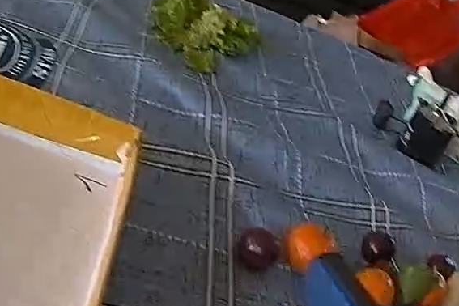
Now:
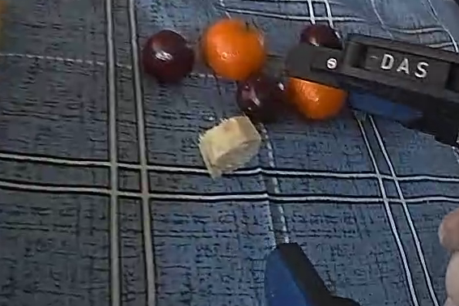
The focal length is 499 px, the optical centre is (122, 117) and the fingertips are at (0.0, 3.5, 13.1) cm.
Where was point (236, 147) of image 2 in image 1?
out of view
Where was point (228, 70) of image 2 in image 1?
[303, 266]
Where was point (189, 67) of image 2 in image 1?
[272, 259]
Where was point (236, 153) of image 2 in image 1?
out of view
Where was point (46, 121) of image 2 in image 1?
[155, 287]
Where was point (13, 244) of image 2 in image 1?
out of view
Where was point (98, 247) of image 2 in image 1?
out of view
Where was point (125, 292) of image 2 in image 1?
out of view
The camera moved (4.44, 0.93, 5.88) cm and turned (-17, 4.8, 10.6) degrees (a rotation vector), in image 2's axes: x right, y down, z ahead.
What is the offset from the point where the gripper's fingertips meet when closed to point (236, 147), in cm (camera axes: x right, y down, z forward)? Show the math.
In image 1: out of view, so can't triangulate
Depth by eye: about 22.6 cm
Right of the camera = (x - centre x) * depth / focal length = (236 - 122) * 22.6 / 499 = 5.2 cm
Down from the camera = (y - centre y) * depth / focal length = (147 - 117) * 22.6 / 499 = 1.4 cm
From the fingertips = (right, down, depth) - fingertips = (5.2, 1.4, 22.6) - (0.0, 3.5, 13.1) = (5.2, -2.1, 9.5) cm
Would the fingertips close on that exact spot? no
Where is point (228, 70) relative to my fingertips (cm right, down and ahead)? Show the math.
In image 1: (303, 266)
Lens distortion: too large to triangulate
Depth by eye: about 27.8 cm
Right of the camera = (x - centre x) * depth / focal length = (228 - 122) * 27.8 / 499 = 5.9 cm
Down from the camera = (y - centre y) * depth / focal length = (70 - 117) * 27.8 / 499 = -2.6 cm
From the fingertips = (right, down, depth) - fingertips = (5.9, -2.6, 27.8) - (0.0, 3.5, 13.1) = (5.9, -6.1, 14.7) cm
Would the fingertips close on that exact spot? no
